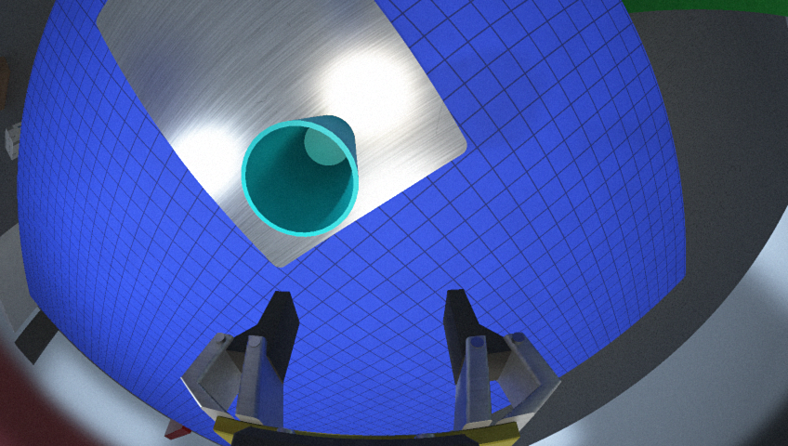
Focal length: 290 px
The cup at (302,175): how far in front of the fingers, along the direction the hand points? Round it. 14 centimeters
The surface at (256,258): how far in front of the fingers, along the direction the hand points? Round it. 17 centimeters
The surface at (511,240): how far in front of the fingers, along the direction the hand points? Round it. 18 centimeters
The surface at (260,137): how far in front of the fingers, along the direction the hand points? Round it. 7 centimeters
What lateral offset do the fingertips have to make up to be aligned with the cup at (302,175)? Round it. left: 6 centimeters
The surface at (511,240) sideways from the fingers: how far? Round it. right: 15 centimeters
